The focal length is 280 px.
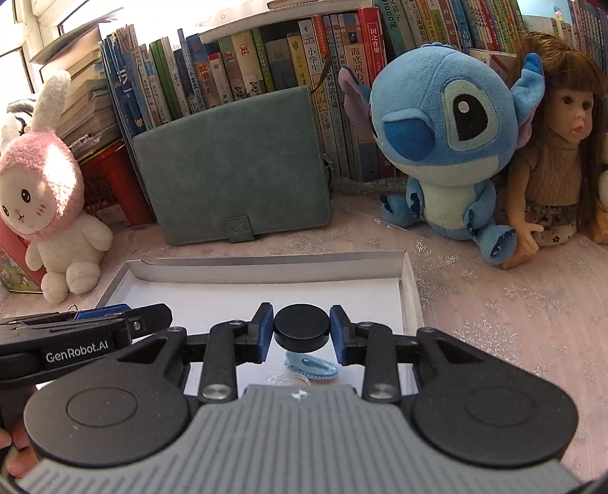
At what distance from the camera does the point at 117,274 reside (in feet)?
0.880

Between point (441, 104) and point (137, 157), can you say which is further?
point (137, 157)

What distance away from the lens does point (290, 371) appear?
0.634 feet

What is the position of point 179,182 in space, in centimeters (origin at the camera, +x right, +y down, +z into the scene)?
(-13.8, -6.8, 29.8)

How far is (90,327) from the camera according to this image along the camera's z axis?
103 mm

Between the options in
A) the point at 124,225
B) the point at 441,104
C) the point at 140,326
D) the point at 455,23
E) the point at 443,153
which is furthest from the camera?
the point at 124,225

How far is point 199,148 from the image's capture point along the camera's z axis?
27.8cm

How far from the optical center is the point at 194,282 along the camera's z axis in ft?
0.916

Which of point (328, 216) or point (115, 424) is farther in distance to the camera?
point (328, 216)

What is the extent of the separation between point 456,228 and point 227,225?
245mm

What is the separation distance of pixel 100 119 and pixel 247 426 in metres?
0.400

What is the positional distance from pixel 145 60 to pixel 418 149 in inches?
12.95

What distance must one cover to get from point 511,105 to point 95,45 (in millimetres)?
496

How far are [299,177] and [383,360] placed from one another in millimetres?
235

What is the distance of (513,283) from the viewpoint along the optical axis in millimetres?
205

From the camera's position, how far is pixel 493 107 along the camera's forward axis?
154mm

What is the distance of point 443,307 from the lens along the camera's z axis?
0.209 metres

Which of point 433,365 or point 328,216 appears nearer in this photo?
point 433,365

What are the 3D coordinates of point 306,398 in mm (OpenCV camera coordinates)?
(1, 34, 54)

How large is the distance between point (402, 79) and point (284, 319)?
19.2 centimetres

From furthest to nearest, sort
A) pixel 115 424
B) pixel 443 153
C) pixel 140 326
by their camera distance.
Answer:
pixel 443 153 → pixel 140 326 → pixel 115 424

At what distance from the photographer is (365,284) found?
0.239m

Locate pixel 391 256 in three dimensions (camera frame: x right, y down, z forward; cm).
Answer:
(7.5, 1.2, 22.5)
